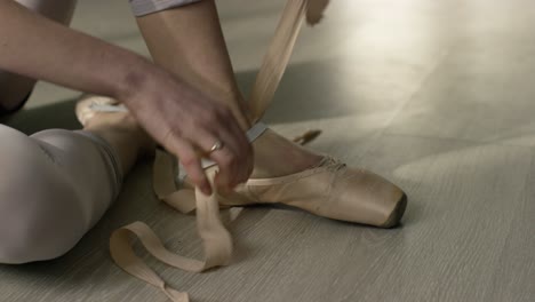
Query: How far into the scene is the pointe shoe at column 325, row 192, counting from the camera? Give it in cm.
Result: 103.0 centimetres
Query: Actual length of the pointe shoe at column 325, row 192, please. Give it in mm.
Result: 220 millimetres
